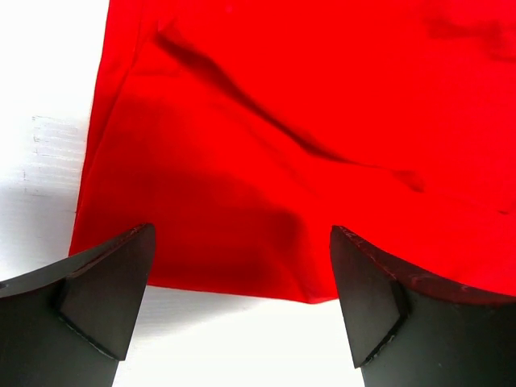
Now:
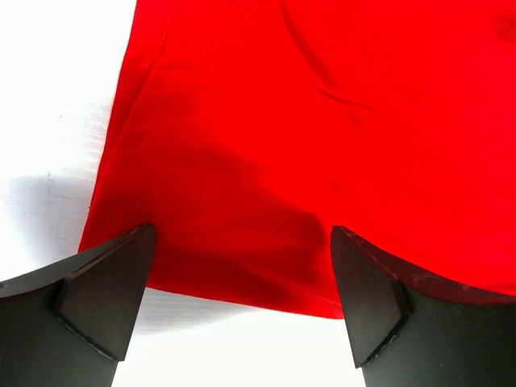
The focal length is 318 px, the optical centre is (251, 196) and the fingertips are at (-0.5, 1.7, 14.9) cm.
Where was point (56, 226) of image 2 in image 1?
[36, 225]
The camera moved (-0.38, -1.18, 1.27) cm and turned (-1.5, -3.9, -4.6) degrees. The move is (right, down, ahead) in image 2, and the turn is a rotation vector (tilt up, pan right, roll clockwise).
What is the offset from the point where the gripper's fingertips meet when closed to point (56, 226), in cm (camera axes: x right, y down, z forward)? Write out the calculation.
Same point in image 1: (36, 225)
Lens distortion: small
Without the rotation = (36, 225) rotated by (1.5, 3.9, 4.6) degrees = (65, 200)
Disparity in y = 200 - 226 = -26 px
Pixels from centre = 200 - 196 = 4 px
Depth = (focal length × move down - pixels from centre × move ahead) / disparity = (318 × (-1.18) - 4 × 1.27) / (-26) = (-375.24 - 5.08) / (-26) = -380.32 / (-26) = 14.6 cm
Right of the camera = (x - centre x) × depth / focal length = (56 - 251) × 14.6 / 318 = -9.0 cm
Down from the camera = (y - centre y) × depth / focal length = (226 - 196) × 14.6 / 318 = 1.4 cm
Offset = (right, down, depth) - fingertips = (-9.0, 1.4, 14.6) - (-0.5, 1.7, 14.9) = (-8.5, -0.3, -0.3) cm
Between the fingers? no
